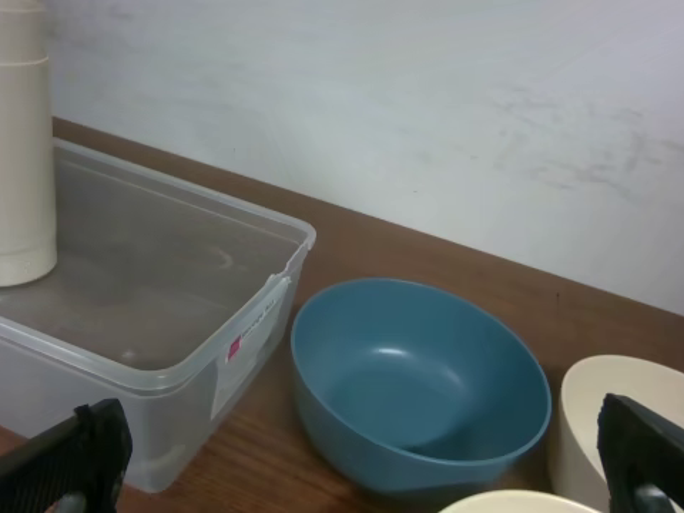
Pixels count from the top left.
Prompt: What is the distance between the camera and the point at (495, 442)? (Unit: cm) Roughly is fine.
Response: 29 cm

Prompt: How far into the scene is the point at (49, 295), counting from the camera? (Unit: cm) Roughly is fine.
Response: 37 cm

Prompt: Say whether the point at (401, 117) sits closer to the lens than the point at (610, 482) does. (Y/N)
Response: N

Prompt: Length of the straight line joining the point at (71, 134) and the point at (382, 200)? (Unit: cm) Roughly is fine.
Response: 47 cm

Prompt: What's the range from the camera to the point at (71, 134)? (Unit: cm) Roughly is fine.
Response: 68 cm

